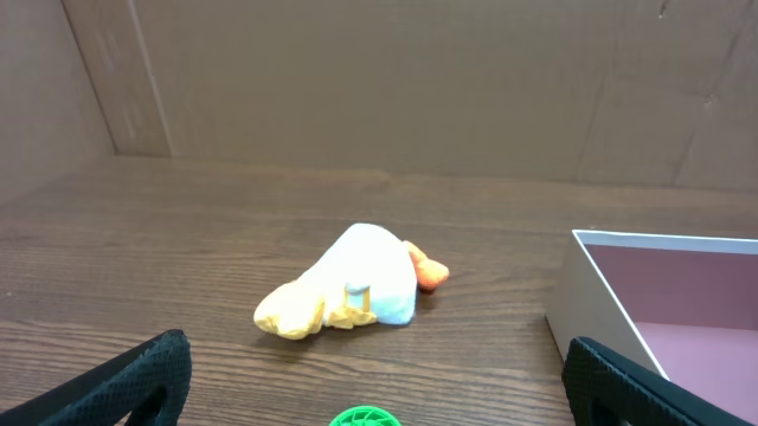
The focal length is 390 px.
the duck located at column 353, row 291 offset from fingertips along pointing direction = 17.0 centimeters
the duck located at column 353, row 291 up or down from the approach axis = Down
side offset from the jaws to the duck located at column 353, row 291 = Left: 2.0 centimeters
